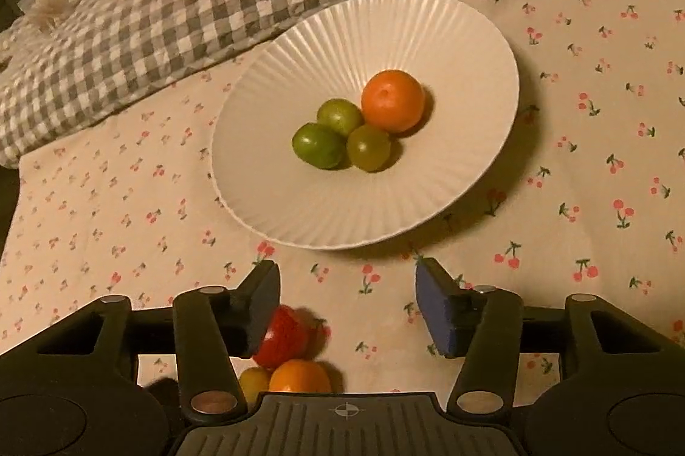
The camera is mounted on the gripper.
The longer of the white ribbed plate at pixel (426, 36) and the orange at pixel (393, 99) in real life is the white ribbed plate.
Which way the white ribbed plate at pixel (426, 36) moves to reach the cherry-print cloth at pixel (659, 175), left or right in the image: right.
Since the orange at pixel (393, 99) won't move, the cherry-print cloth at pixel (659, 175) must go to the left in the image to meet it.
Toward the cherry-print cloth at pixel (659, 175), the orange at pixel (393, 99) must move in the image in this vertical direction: down.
